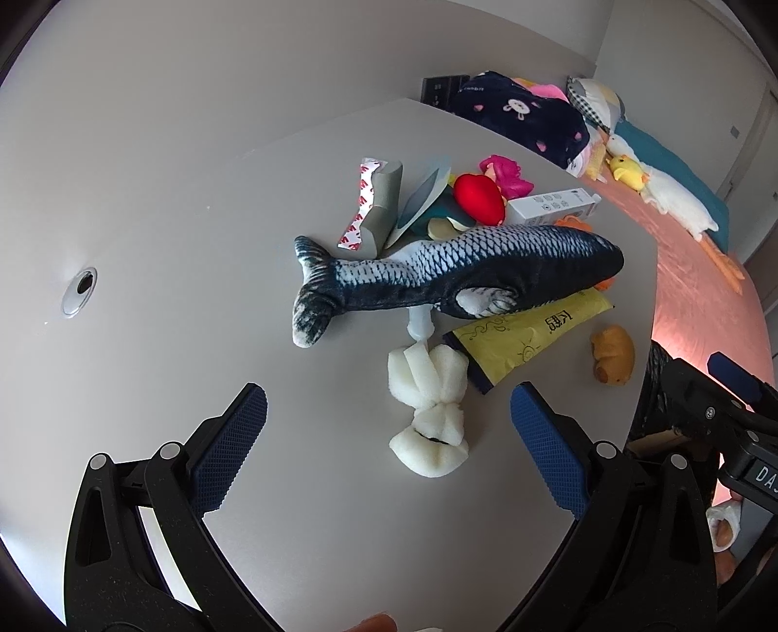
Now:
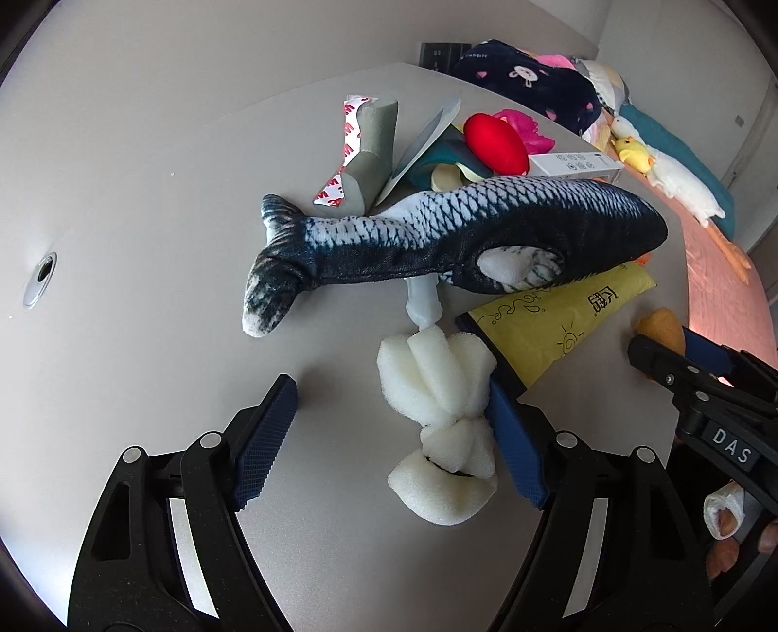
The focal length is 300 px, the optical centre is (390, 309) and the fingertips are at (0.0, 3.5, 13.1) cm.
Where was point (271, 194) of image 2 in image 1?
[302, 236]
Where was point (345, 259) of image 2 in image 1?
[365, 294]
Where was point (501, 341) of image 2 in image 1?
[475, 352]
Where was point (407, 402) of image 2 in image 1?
[404, 393]
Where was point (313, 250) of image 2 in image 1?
[342, 286]
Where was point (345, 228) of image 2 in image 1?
[364, 271]
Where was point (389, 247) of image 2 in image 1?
[396, 285]
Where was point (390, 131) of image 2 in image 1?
[396, 189]
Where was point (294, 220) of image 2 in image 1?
[325, 262]
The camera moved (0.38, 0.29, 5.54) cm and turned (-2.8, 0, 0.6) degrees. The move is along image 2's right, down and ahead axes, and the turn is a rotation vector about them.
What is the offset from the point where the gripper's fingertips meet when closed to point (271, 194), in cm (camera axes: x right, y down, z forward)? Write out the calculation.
Match in image 1: (302, 236)
Lens distortion: too large to triangulate
Depth ≈ 16.5 cm
Right of the camera ≈ -7.3 cm
Down from the camera ≈ -7.1 cm
From the fingertips = (right, down, depth) - fingertips = (-7.3, -7.1, 16.5) - (0.0, 3.5, 13.1) = (-7.3, -10.6, 3.4) cm
Between the fingers? no
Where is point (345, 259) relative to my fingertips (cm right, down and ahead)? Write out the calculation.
Match in image 1: (365, 294)
Lens distortion: small
With the camera's turn undone = (365, 294) rotated by (2.8, 0, -0.6) degrees = (365, 280)
Parallax in y = 280 - 259 = 21 px
Pixels from centre = 280 - 309 = -29 px
Depth = (focal length × move down - pixels from centre × move ahead) / parallax = (300 × 0.29 - (-29) × 5.54) / 21 = (87 - (-160.66)) / 21 = 247.66 / 21 = 11.8 cm
Right of the camera = (x - centre x) × depth / focal length = (345 - 390) × 11.8 / 300 = -1.8 cm
Down from the camera = (y - centre y) × depth / focal length = (259 - 309) × 11.8 / 300 = -2.0 cm
From the fingertips = (right, down, depth) - fingertips = (-1.8, -2.0, 11.8) - (0.0, 3.5, 13.1) = (-1.8, -5.5, -1.3) cm
Between the fingers? no
